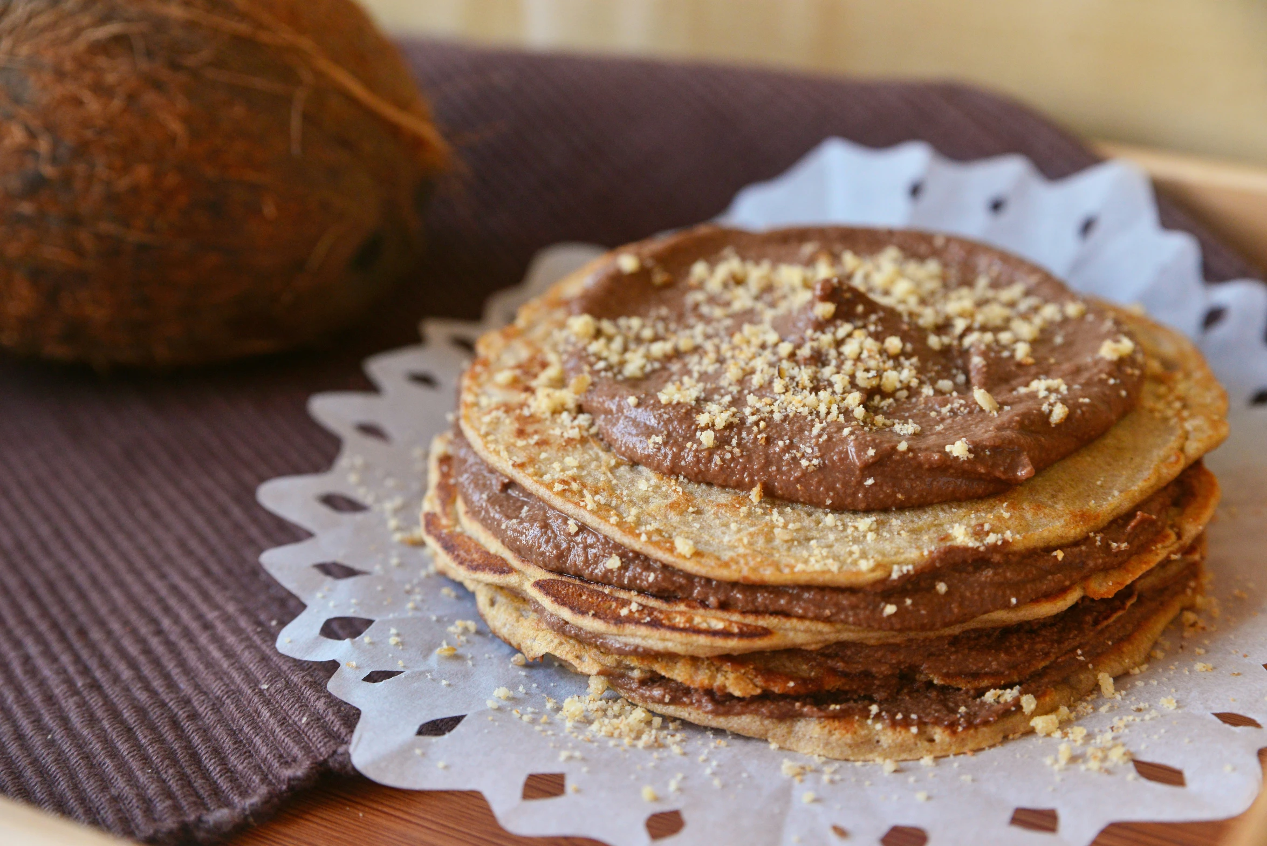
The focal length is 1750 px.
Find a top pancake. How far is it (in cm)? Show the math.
Position in the image: (794, 527)
Edge pixels: (472, 445), (1206, 451)
Size in the image = √((1206 - 472)² + (451 - 445)²) = 734 px
Actual size ≈ 12.1 cm
Depth = focal length × actual size / size in the image = 1750 × 12.1 / 734 = 28.8 cm
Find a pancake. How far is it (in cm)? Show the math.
Position in the image: (833, 486)
Edge pixels: (433, 468), (1213, 505)
Size in the image = √((1213 - 433)² + (505 - 468)²) = 781 px
Actual size ≈ 12.9 cm
Depth = focal length × actual size / size in the image = 1750 × 12.9 / 781 = 28.9 cm
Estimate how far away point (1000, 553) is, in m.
0.274
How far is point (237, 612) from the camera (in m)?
0.319
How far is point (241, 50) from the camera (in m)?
0.357
